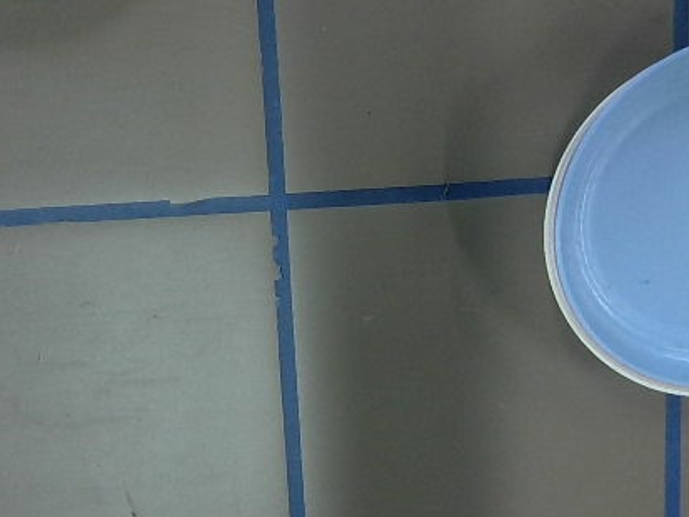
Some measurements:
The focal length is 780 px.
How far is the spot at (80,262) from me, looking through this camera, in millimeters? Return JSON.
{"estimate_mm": 474}
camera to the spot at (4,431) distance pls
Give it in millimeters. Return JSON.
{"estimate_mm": 490}
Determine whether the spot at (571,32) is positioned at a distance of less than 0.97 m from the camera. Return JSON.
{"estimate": true}
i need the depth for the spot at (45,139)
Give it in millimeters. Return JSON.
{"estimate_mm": 461}
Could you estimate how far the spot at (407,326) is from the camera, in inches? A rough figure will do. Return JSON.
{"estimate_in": 19}
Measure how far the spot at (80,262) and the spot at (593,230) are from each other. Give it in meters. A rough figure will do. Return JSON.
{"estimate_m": 0.31}
